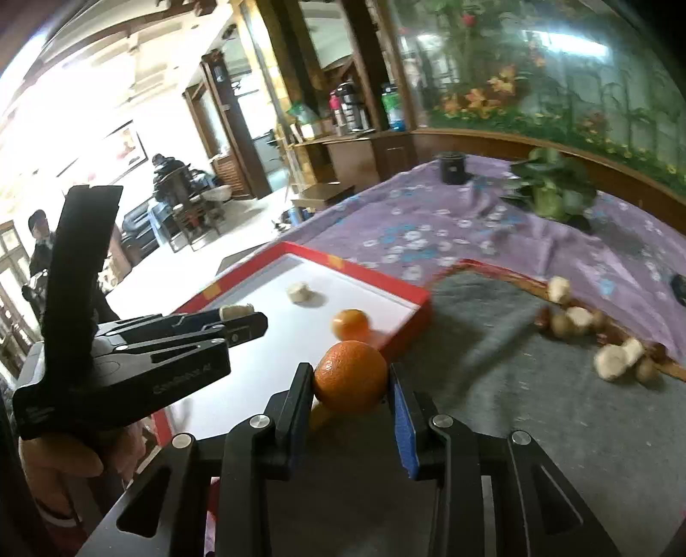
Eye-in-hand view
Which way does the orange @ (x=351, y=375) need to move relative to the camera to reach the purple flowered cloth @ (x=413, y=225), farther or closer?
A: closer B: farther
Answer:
B
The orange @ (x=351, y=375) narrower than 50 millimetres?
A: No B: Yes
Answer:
B
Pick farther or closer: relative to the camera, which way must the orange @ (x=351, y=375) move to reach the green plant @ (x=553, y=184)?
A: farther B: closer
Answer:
A
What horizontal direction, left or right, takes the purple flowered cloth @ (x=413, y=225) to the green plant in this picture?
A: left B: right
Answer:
B
